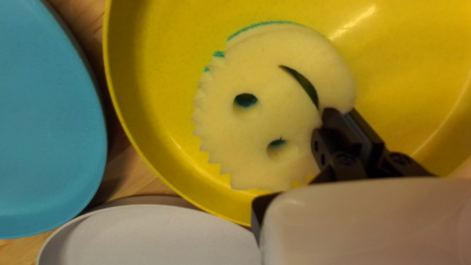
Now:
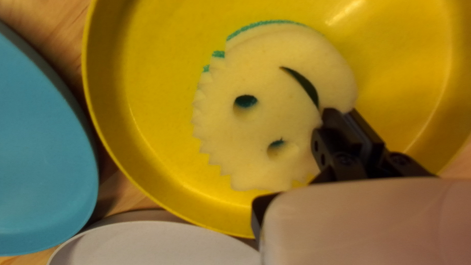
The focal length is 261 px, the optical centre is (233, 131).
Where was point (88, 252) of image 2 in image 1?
[84, 241]
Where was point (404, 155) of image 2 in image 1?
on the gripper
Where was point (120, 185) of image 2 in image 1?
[126, 167]
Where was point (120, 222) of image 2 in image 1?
[125, 204]
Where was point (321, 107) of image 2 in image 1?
moved
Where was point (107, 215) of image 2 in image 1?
[109, 200]
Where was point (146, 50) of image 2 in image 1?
[170, 15]
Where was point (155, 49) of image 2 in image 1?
[179, 15]
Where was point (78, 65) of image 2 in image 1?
[96, 29]
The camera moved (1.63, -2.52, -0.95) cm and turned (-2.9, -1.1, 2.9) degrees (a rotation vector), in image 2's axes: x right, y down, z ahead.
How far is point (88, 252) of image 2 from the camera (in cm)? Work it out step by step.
Same point in image 1: (84, 241)
Lens distortion: small
Corrected for the turn = (84, 241) rotated by (2.9, 1.1, -2.9) degrees = (99, 232)
Disparity in y = 232 - 252 = -20 px
Pixels from centre = 232 - 131 = 101 px
Depth = (focal length * move down - pixels from centre * move ahead) / disparity = (261 * (-2.52) - 101 * (-0.95)) / (-20) = (-657.72 - (-95.95)) / (-20) = -561.77 / (-20) = 28.1 cm
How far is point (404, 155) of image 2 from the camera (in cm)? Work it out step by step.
Same point in image 1: it moves with the camera, so can't triangulate
Depth by eye ≈ 11.3 cm
